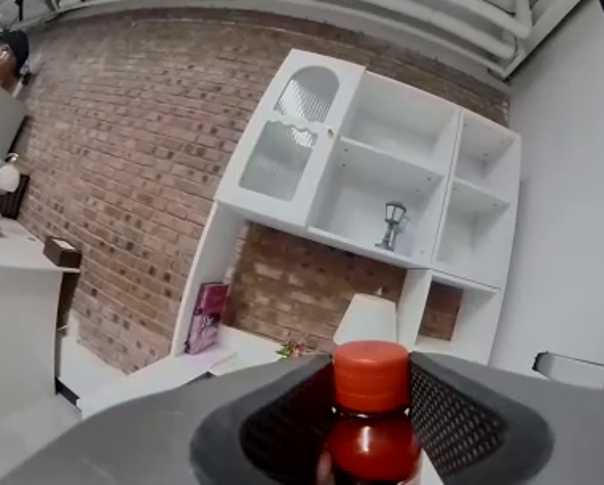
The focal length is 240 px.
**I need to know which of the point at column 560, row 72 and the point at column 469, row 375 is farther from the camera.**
Probably the point at column 560, row 72.

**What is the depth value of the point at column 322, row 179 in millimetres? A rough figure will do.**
Depth: 754 mm.

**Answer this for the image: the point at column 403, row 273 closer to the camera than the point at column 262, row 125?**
No.

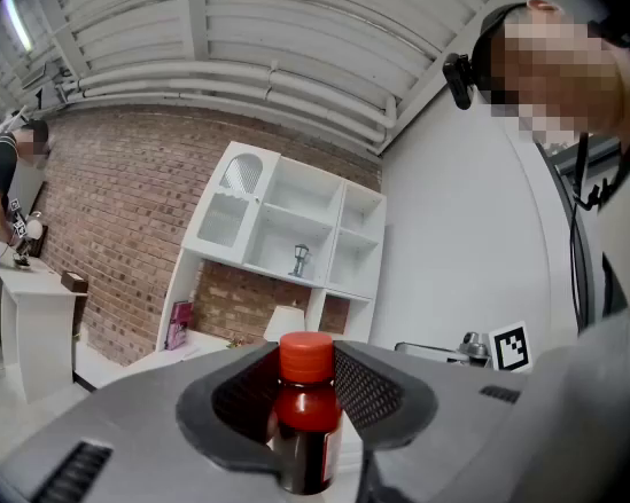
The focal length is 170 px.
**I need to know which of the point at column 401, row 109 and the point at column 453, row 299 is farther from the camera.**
Probably the point at column 401, row 109.

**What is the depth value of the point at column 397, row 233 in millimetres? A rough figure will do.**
Depth: 1157 mm.

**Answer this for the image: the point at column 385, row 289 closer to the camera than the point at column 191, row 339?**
No.

